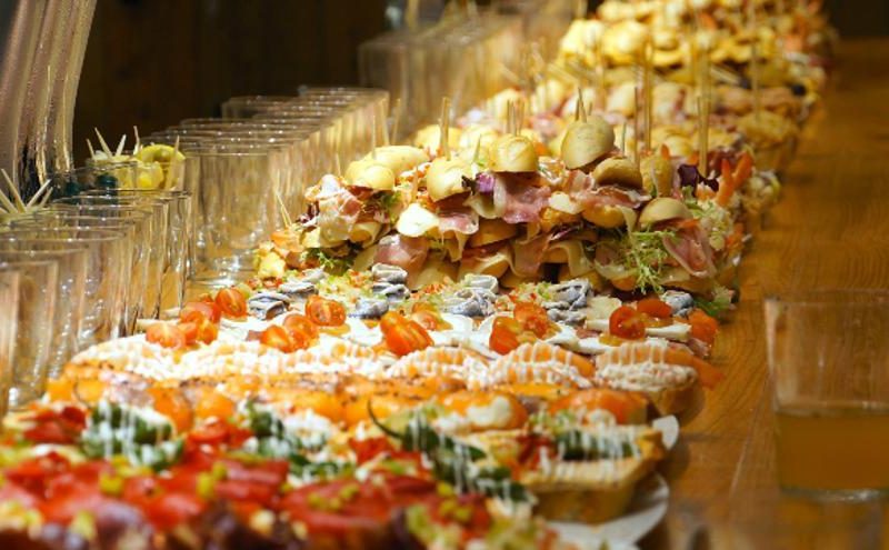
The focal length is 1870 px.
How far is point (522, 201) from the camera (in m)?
3.617
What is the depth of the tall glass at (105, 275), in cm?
302.5
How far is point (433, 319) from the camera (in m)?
3.236
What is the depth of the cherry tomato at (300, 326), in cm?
310.4
